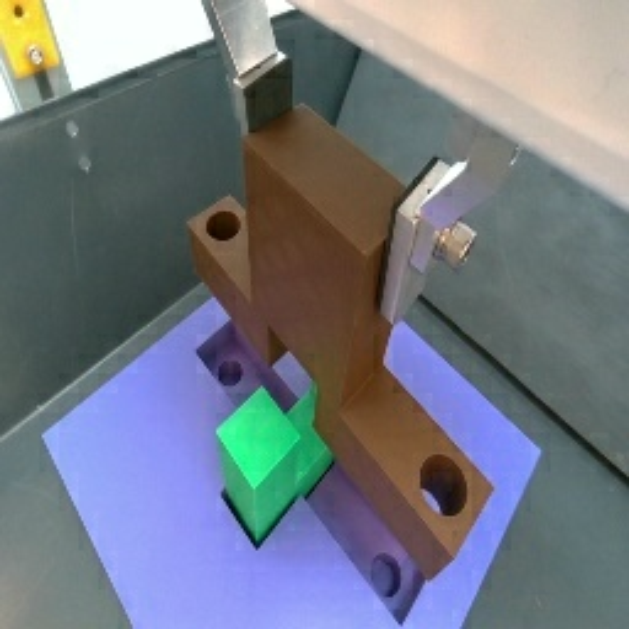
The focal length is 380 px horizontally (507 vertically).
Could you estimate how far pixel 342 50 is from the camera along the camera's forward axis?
0.411 m

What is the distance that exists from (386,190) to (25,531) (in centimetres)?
28.8

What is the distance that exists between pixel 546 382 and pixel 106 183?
15.08 inches

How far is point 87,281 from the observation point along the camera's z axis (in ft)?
0.985

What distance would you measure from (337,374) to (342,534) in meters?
0.124

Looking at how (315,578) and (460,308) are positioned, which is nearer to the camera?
(315,578)

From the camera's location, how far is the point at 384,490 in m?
0.158

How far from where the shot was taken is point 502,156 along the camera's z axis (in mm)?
88

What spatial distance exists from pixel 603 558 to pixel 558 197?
0.711 feet

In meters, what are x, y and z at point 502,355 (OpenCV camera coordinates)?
(0.178, 0.028, 0.349)

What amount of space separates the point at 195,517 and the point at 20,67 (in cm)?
26.7

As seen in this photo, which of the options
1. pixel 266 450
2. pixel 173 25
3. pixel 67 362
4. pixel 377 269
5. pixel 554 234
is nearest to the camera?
pixel 377 269

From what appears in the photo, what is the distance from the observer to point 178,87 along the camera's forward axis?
30.7 cm

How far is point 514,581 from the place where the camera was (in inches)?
10.47

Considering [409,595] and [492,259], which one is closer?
[409,595]

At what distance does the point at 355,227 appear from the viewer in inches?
4.54

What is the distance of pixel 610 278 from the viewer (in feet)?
1.022

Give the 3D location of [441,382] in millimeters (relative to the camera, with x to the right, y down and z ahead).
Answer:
(97, 37, 278)

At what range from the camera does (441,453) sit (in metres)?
0.157

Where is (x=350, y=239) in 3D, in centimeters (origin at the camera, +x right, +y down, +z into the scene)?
(1.2, -1.6, 11.3)

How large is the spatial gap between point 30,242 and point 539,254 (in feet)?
1.326

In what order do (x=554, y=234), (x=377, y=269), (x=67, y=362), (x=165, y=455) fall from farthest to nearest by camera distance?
(x=554, y=234) → (x=67, y=362) → (x=165, y=455) → (x=377, y=269)

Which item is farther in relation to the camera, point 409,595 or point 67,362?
point 67,362
